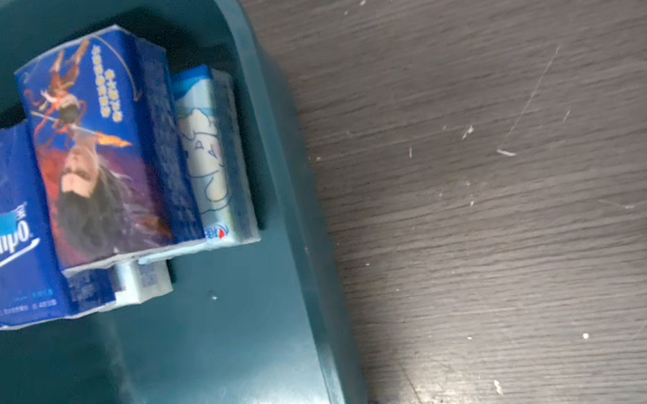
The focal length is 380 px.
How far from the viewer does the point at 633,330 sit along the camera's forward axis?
0.143 metres

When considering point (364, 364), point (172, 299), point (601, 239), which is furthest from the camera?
point (172, 299)

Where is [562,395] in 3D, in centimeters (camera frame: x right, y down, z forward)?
(10.5, 8.0, 15.2)

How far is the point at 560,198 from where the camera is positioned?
0.494ft

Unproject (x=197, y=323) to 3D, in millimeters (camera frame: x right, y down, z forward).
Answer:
(-67, 62, 208)

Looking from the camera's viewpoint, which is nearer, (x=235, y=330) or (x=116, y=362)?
(x=235, y=330)

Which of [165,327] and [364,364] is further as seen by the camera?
[165,327]

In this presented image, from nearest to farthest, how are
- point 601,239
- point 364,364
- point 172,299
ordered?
point 601,239 < point 364,364 < point 172,299

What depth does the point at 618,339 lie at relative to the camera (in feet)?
0.474

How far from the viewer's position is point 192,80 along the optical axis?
6.70 inches

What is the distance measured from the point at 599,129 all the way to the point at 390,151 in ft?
0.279

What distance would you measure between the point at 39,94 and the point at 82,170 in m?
0.033

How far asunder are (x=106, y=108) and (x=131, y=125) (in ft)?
0.035

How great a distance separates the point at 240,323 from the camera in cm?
20.0

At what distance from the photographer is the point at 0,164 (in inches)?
6.50

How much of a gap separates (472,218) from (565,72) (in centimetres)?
6.5

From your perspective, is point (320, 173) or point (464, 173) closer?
point (464, 173)

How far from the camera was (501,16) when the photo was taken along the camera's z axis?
0.156 metres

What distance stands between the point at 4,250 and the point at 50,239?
21mm

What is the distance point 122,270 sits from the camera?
184mm

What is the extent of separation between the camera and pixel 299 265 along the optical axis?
0.396 ft

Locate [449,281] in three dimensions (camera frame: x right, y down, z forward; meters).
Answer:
(0.058, 0.034, 0.167)
